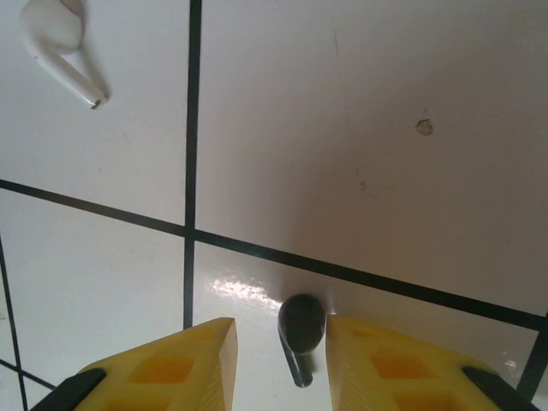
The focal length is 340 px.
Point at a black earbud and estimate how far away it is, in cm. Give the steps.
Location: (301, 327)
Edge pixels: (280, 340), (320, 340)
Size in the image = 320 − 280 = 40 px
Actual size ≈ 1.1 cm
Depth = focal length × actual size / size in the image = 340 × 1.1 / 40 = 9.4 cm
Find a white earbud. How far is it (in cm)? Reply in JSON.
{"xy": [60, 38], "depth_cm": 10.2}
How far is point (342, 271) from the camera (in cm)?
9.4
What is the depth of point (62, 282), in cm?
14.0
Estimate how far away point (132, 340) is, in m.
0.13
